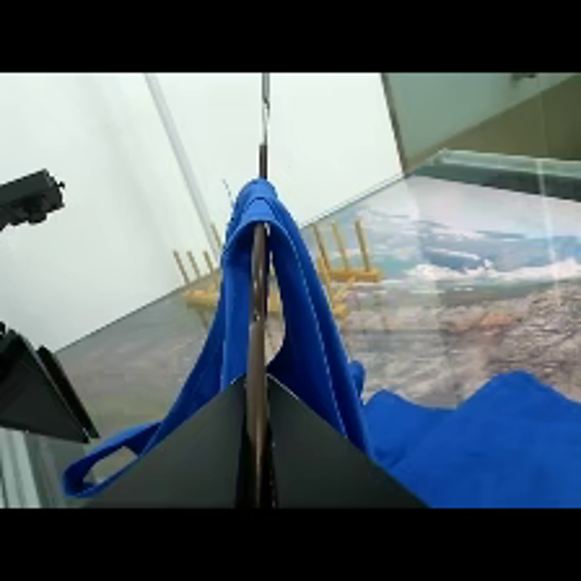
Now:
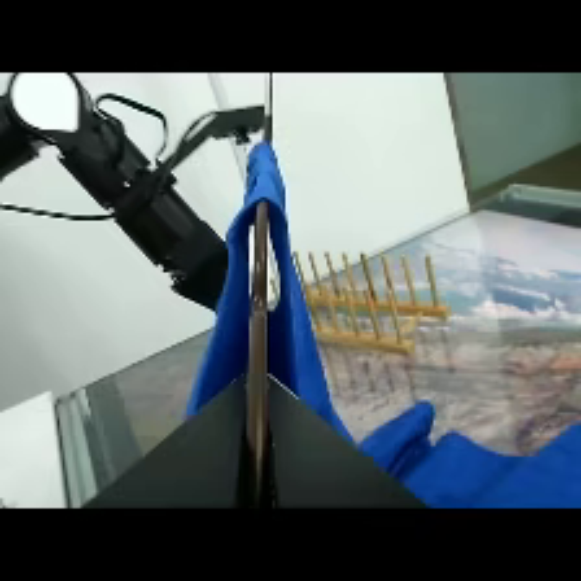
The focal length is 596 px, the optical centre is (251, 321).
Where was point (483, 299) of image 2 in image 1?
[417, 262]
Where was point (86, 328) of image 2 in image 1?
[21, 310]
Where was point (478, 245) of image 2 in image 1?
[411, 210]
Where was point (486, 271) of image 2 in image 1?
[419, 235]
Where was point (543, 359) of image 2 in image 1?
[473, 317]
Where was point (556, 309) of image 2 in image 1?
[485, 269]
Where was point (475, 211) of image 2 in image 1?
[407, 177]
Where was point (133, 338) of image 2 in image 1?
[71, 319]
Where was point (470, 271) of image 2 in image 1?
[404, 235]
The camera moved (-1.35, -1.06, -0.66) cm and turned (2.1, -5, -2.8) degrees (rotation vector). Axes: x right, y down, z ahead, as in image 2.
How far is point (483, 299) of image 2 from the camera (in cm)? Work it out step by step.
Same point in image 1: (417, 262)
Lens distortion: small
With the camera's turn undone = (417, 262) rotated by (-2.1, 5, 2.8) degrees = (476, 292)
Parallax in x = 476 - 483 = -7 px, too small to triangulate
Depth: about 97.4 cm
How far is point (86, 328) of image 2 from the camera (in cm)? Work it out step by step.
Same point in image 1: (21, 310)
Lens distortion: small
With the camera's turn undone = (21, 310) rotated by (-2.1, 5, 2.8) degrees = (79, 322)
Parallax in x = 79 - 86 = -7 px, too small to triangulate
Depth: about 126.1 cm
